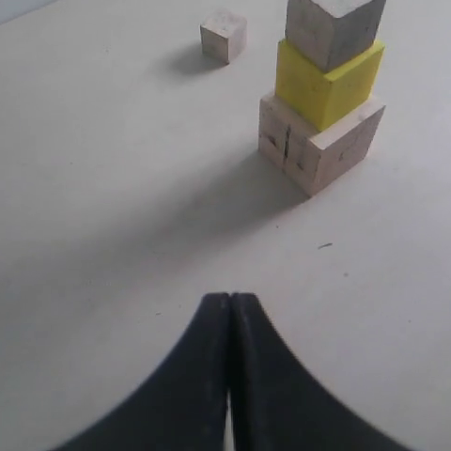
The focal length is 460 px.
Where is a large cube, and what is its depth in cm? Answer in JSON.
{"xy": [330, 32], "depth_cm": 32.1}
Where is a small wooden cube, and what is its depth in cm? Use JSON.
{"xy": [224, 32], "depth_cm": 52.5}
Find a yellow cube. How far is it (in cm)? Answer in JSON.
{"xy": [323, 98], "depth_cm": 36.7}
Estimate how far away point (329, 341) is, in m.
0.39
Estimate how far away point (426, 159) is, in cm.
47.7
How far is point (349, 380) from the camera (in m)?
0.37
